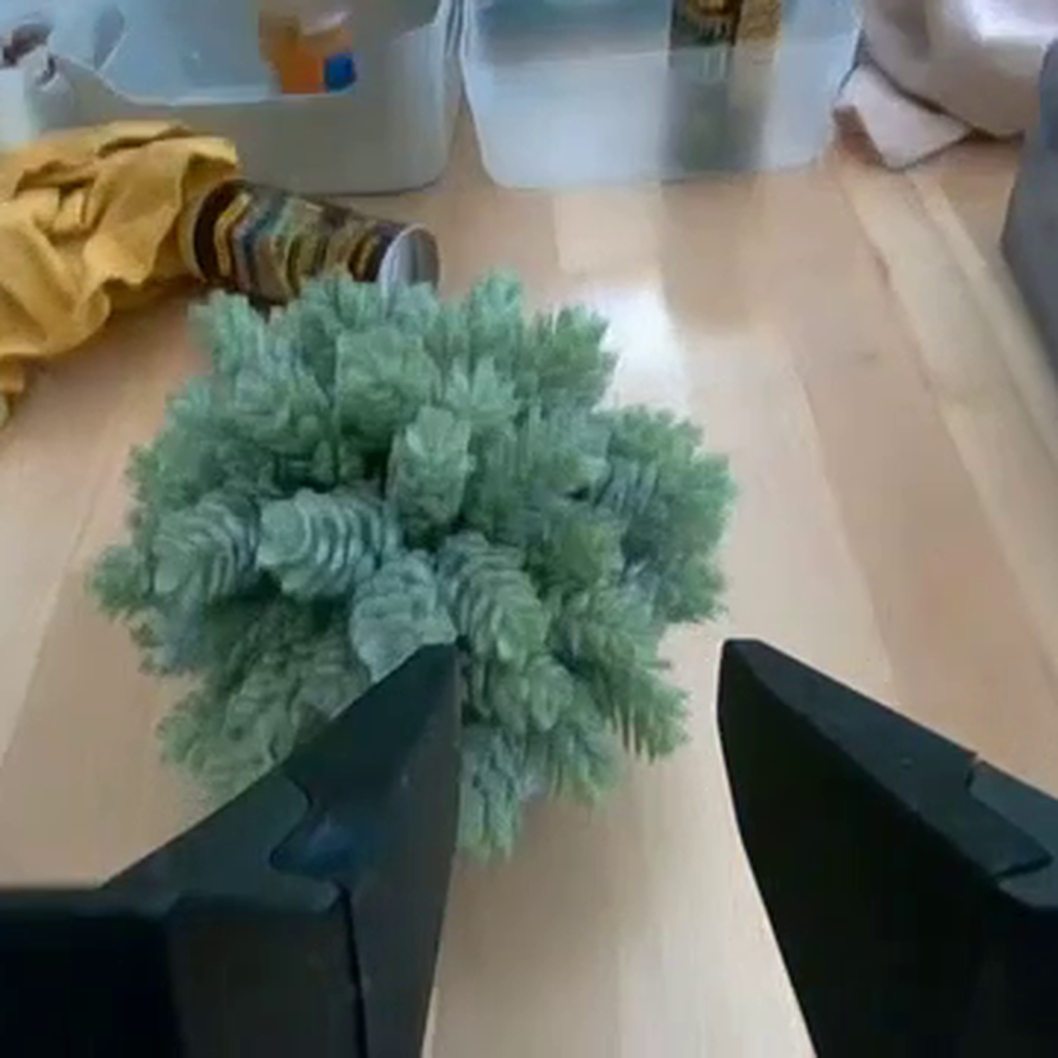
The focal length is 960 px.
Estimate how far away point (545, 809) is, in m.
0.279
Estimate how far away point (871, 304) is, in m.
0.412
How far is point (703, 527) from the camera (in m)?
0.214
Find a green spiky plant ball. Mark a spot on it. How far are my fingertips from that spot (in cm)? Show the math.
Where the fingertips would meet: pixel (582, 690), depth ≈ 10.9 cm
Green spiky plant ball: pixel (398, 495), depth ≈ 19.5 cm
Ahead = object depth - fingertip depth = 19.5 - 10.9 = 8.6 cm
Right of the fingertips ≈ -2.9 cm
Down from the fingertips ≈ -2.5 cm
Total distance = √(ahead² + right² + down²) = √(8.6² + (-2.9)² + (-2.5)²) = 9.4 cm
